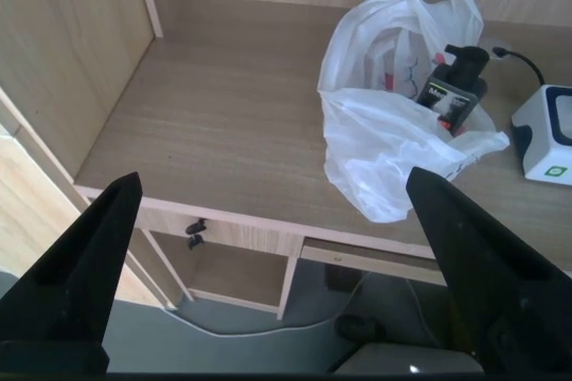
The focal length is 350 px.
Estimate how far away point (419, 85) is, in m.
0.546
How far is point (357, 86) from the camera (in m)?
0.524
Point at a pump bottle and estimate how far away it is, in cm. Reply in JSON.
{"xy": [452, 90], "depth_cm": 41.2}
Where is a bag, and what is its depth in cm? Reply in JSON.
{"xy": [399, 158], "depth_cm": 37.6}
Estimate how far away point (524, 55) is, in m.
0.591
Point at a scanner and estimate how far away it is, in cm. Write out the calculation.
Location: (552, 132)
Opposite edges: (544, 85), (544, 181)
Apparent size = 181 - 85 = 96 px
True size ~ 12.5 cm
Distance = focal length * true size / apparent size = 350 * 12.5 / 96 = 45.6 cm
